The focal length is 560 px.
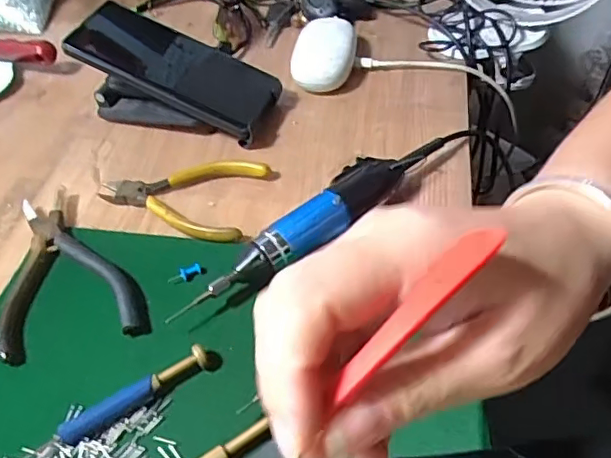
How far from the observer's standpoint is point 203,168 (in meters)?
0.429

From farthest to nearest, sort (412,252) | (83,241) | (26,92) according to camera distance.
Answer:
1. (26,92)
2. (83,241)
3. (412,252)

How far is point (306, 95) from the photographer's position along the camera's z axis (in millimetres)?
502

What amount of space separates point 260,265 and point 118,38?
10.64 inches

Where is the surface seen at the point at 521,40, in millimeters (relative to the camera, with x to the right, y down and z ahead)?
(202, -176, 522)

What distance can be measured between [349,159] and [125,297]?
202mm

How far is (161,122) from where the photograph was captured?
48.1 centimetres

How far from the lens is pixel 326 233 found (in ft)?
1.181

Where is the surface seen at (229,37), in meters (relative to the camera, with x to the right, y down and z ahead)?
(-0.078, -0.196, 0.571)

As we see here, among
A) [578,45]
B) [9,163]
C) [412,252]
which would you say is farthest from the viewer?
[578,45]

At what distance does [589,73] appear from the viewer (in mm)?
1301

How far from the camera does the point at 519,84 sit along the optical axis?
1.780 ft

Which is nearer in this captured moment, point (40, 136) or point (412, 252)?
point (412, 252)

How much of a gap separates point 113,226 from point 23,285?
74mm

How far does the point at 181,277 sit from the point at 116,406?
94 mm

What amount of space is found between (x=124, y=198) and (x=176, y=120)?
0.296 ft

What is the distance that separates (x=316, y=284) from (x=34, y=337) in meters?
0.287

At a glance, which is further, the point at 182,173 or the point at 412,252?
the point at 182,173

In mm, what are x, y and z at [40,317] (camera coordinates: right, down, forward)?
(-171, 57, 361)

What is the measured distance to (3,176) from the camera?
45.9cm

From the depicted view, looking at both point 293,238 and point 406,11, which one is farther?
point 406,11

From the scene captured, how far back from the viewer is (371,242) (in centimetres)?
14.0

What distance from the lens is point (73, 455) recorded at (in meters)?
0.299
